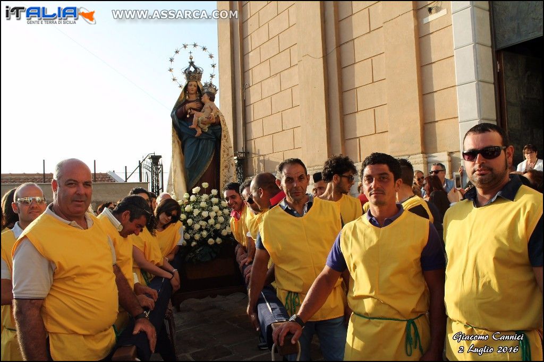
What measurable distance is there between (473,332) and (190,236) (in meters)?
4.00

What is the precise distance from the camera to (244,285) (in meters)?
5.34

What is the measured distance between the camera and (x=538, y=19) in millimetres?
6980

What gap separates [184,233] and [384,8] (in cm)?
658

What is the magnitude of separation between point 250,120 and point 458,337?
11892mm

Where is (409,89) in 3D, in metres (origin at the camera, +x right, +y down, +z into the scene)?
(2.77, -1.85, 8.37)

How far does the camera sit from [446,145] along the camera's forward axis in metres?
7.84

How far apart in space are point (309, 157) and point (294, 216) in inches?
312

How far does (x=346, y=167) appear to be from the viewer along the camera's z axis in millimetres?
3885

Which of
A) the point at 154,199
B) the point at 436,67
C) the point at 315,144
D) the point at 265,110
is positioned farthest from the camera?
the point at 265,110

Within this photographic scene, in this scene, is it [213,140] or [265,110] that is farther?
[265,110]

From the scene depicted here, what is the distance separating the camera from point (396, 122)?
864cm

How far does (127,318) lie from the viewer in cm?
303

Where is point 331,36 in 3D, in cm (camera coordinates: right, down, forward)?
(148, -359, 1028)

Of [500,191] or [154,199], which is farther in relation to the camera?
[154,199]

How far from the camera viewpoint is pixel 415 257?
6.91ft

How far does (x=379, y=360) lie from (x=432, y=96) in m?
7.04

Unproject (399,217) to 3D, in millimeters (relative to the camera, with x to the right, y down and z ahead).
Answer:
(676, 193, 2201)

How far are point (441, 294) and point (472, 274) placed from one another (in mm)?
313

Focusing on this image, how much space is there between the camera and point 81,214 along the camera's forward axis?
8.41ft

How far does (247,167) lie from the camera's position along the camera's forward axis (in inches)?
531

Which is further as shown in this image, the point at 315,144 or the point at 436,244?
the point at 315,144

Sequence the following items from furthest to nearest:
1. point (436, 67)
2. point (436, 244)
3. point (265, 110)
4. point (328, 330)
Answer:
point (265, 110)
point (436, 67)
point (328, 330)
point (436, 244)
